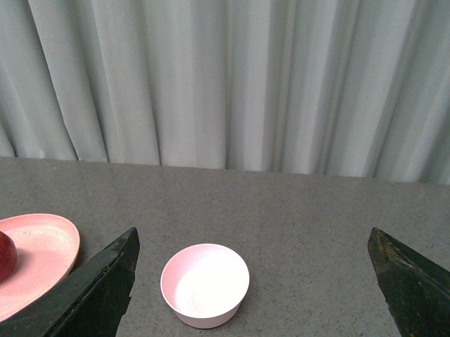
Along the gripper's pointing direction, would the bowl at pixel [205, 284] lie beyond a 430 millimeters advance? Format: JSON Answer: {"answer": false}
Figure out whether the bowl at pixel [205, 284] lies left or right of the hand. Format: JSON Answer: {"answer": "left"}
